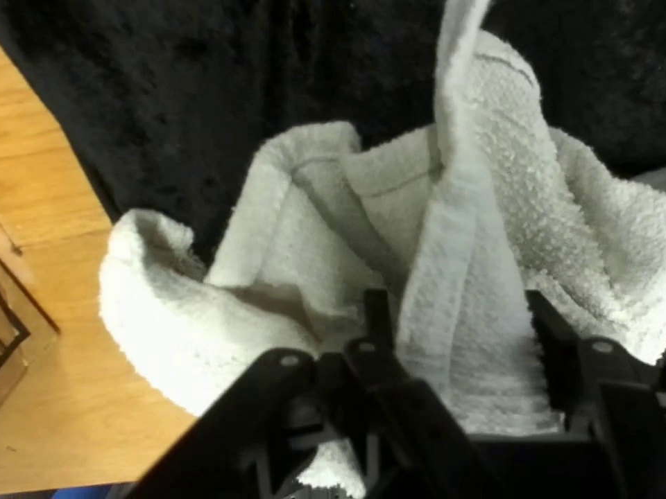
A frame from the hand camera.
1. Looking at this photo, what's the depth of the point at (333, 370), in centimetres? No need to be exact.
The camera is 12 centimetres from the point at (333, 370).
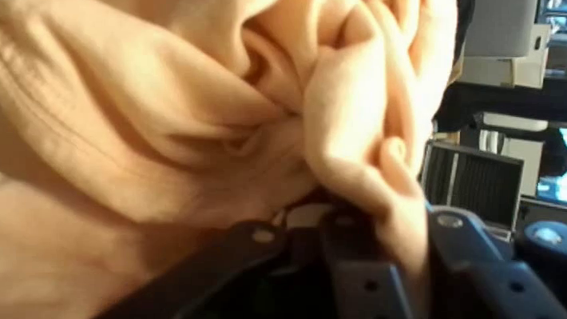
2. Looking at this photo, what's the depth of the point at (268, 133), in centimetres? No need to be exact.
The camera is 16 centimetres from the point at (268, 133).
